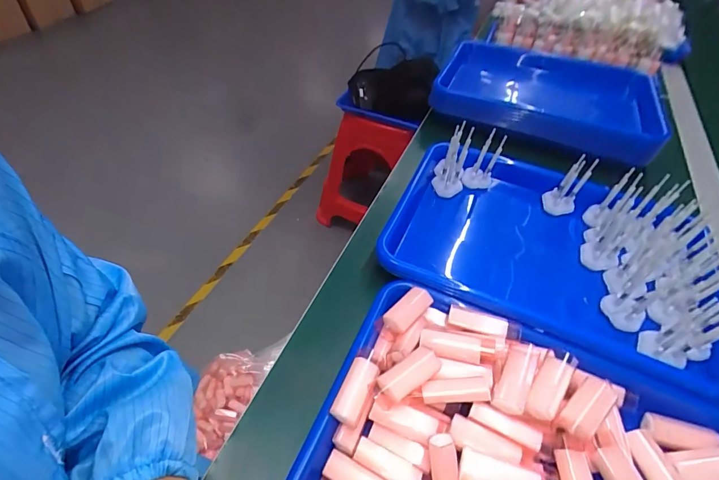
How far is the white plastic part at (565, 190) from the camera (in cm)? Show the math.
Opposite edges: (546, 212), (599, 159)
Physical size ~ 9.1 cm
Apparent size = sqrt((599 - 546)**2 + (212 - 159)**2) = 75 px
Focal length ~ 380 px
Distance = focal length * physical size / apparent size = 380 * 9.1 / 75 = 46.1 cm
